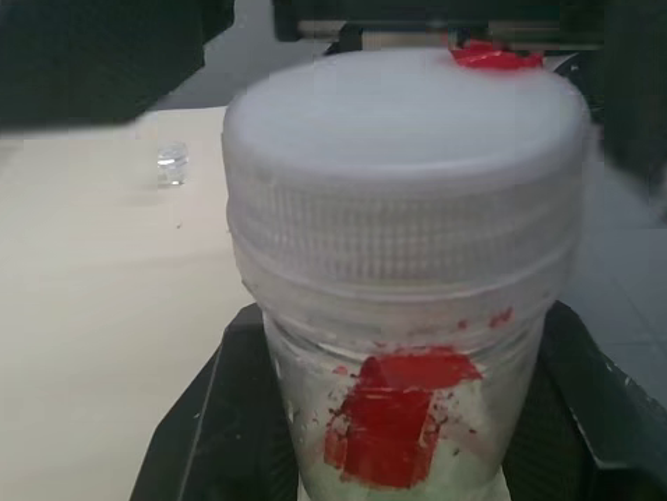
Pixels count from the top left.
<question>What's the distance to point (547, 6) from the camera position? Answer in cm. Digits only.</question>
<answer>9.4</answer>
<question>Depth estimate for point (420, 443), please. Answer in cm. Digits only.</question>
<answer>6.0</answer>
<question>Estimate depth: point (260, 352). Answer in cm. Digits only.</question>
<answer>6.9</answer>
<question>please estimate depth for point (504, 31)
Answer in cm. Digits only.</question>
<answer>9.8</answer>
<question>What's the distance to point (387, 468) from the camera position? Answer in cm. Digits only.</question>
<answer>6.2</answer>
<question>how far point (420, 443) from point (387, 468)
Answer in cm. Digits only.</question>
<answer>0.5</answer>
